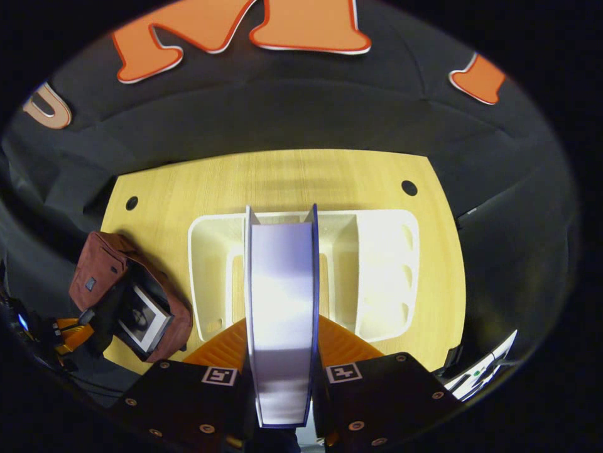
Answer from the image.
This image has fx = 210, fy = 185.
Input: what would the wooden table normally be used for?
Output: It's normally used as a surface to put things on or work at.
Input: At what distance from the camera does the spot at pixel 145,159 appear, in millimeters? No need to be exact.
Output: 428
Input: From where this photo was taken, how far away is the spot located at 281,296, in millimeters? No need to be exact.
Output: 103
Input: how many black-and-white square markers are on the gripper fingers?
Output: There are two square markers, one on each finger.
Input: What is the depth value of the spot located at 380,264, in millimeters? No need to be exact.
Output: 273
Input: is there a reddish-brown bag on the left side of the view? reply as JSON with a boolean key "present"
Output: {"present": true}
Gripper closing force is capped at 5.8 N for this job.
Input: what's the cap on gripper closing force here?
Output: The closing force is capped at 5.8 N.
